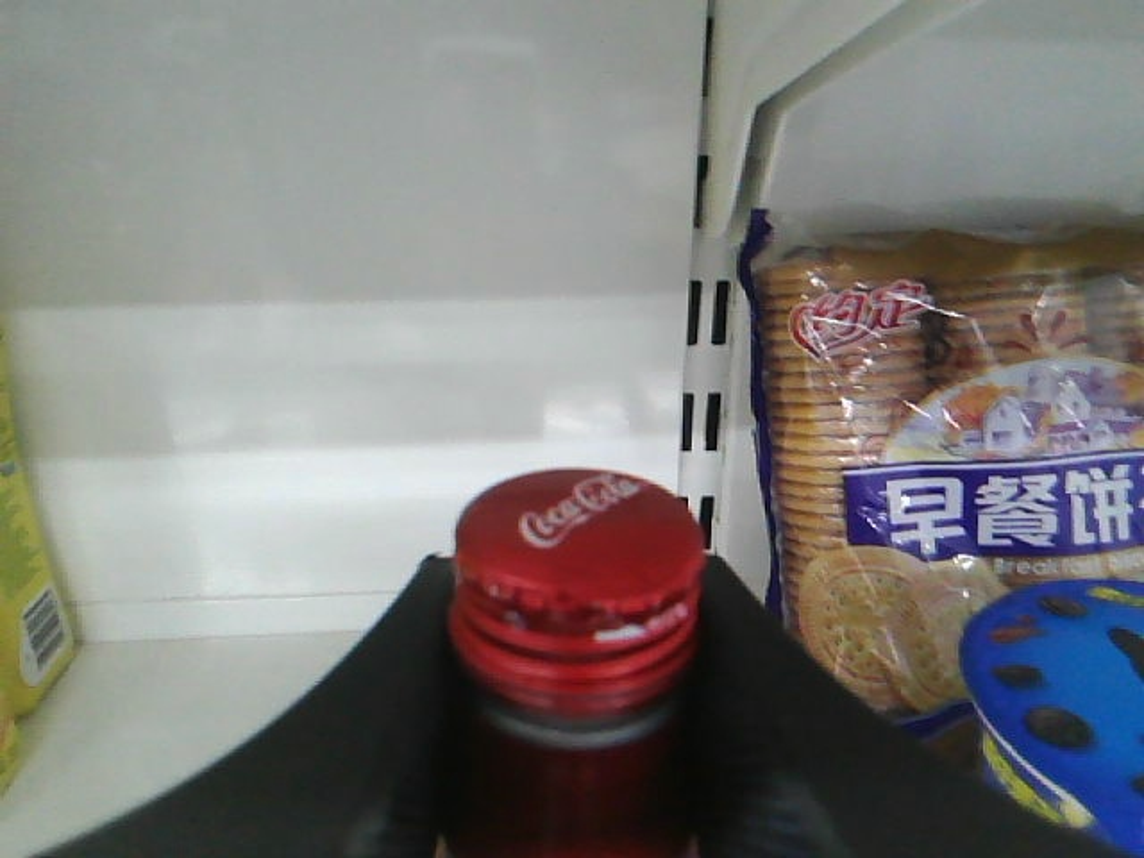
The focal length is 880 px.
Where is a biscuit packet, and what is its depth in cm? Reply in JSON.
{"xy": [948, 379], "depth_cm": 29.6}
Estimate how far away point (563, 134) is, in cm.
33.3
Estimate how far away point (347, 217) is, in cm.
33.6
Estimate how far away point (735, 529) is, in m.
0.398
